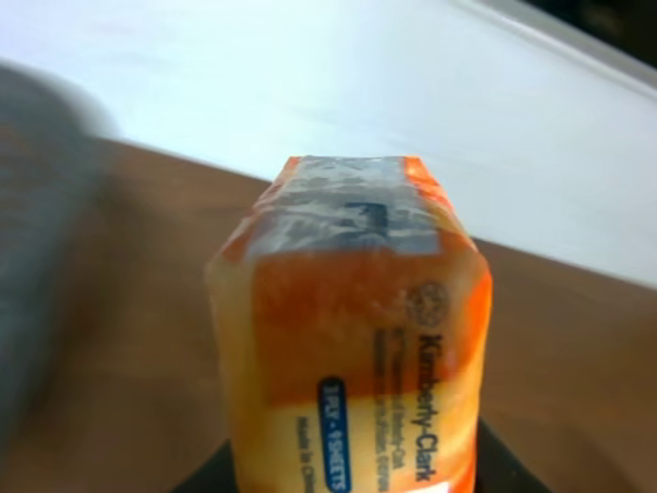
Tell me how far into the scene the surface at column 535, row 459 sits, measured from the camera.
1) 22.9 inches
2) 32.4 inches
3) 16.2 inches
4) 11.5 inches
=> 1)
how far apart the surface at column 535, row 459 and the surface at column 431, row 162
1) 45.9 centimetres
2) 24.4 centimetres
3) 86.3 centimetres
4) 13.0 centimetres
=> 1)
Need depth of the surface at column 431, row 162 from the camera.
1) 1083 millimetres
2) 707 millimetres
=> 2)
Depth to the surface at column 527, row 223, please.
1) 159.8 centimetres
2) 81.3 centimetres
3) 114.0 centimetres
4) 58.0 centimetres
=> 2)
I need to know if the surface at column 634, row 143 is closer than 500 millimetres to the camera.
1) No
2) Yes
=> 1)
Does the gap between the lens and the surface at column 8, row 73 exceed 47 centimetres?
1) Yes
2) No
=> 2)
